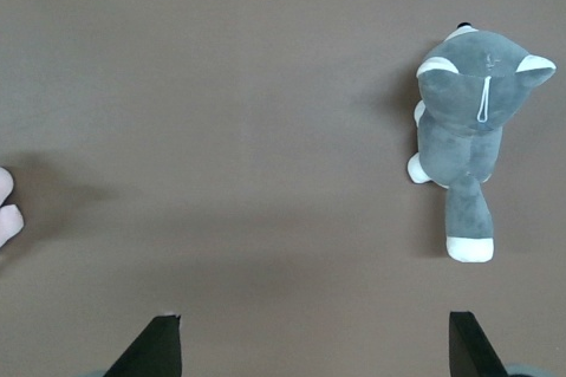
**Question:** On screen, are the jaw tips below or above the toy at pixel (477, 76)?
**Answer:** In the picture, the jaw tips are below the toy at pixel (477, 76).

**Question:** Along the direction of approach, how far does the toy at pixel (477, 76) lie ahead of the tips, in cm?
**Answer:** It's 30.7 centimetres.

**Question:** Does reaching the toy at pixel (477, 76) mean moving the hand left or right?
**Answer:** Looks like right.

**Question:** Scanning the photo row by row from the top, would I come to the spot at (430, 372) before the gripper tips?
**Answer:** No.

